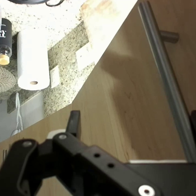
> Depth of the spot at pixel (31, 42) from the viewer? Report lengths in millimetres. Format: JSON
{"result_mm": 1034}
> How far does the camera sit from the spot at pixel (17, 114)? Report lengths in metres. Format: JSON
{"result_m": 1.352}
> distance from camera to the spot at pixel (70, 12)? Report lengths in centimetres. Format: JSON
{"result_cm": 100.1}
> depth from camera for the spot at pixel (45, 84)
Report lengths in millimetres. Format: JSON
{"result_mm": 1046}
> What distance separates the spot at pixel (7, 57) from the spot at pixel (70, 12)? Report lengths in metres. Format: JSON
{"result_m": 0.378}
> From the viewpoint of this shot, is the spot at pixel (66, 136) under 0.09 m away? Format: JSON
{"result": false}
